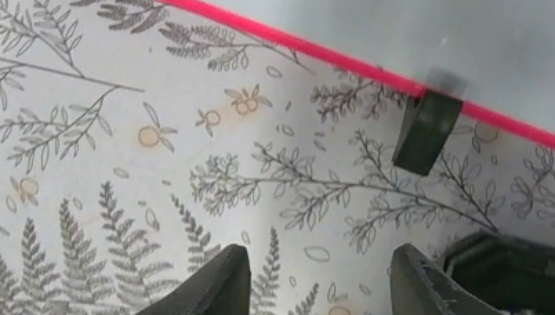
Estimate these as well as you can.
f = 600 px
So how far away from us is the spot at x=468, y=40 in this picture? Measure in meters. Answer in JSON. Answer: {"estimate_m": 0.192}
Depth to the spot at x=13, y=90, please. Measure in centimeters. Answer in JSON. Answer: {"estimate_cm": 25.7}
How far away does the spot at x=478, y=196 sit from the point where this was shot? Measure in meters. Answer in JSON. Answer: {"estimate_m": 0.229}
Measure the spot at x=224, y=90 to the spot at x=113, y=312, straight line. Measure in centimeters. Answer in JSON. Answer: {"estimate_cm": 10.3}
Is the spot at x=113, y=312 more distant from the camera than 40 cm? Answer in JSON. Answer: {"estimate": false}
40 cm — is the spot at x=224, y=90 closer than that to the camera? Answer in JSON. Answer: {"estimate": true}
